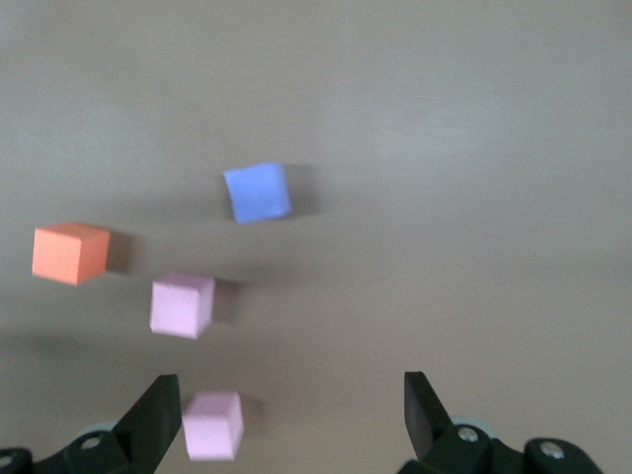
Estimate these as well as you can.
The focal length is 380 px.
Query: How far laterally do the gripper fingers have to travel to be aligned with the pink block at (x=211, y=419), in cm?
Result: Measured left/right from the fingertips, the pink block at (x=211, y=419) sits 12.7 centimetres left.
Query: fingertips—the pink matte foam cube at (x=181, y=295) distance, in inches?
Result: From the end effector fingertips to the pink matte foam cube at (x=181, y=295) it is 13.6 inches.
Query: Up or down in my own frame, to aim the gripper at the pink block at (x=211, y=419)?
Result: To aim directly at the pink block at (x=211, y=419), the end effector must shift, in its own frame, down.
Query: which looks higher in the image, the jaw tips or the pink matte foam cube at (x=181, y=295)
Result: In the image, the pink matte foam cube at (x=181, y=295) appears higher than the jaw tips.
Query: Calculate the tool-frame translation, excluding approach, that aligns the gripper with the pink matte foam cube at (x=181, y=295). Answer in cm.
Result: In the end effector's frame, pointing the fingers straight at the pink matte foam cube at (x=181, y=295) calls for a shift of 15.6 centimetres left and 4.6 centimetres down.
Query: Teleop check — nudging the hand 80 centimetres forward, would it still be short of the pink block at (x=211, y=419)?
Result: No.
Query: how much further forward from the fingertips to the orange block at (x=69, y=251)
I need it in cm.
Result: Along where the gripper points, the separation between its tips and the orange block at (x=69, y=251) is 30.9 centimetres.
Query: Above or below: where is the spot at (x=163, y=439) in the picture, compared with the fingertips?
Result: The spot at (x=163, y=439) appears below the fingertips in the picture.
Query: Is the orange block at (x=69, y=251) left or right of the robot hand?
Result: Relative to the gripper, the orange block at (x=69, y=251) is on the left.
